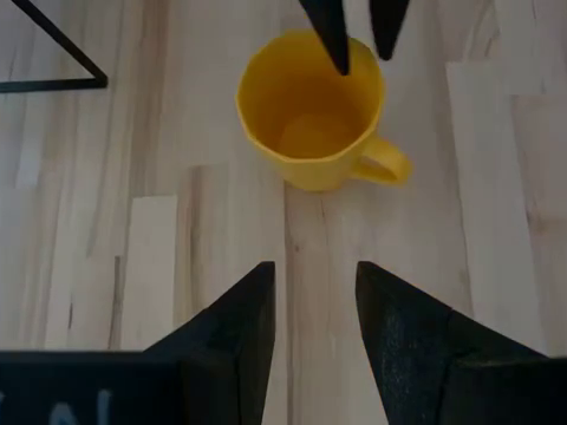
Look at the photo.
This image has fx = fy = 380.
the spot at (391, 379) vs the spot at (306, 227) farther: The spot at (306, 227).
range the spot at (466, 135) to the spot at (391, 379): 27.6 cm.
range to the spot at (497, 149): 30.0 cm.
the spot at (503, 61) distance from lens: 31.5 cm.
